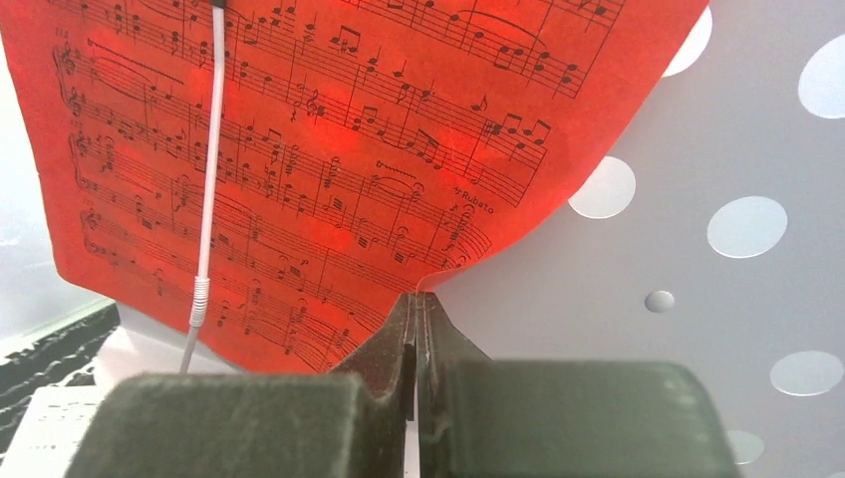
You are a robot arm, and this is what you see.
State the lateral offset of the sheet located at x=426, y=115 with respect to the gripper tips. Answer in cm.
Answer: right by 0.9
Along the line the hand is pointing, how far ahead of the fingertips does the sheet located at x=426, y=115 lie, in cm? Digits only.
Answer: 2.6
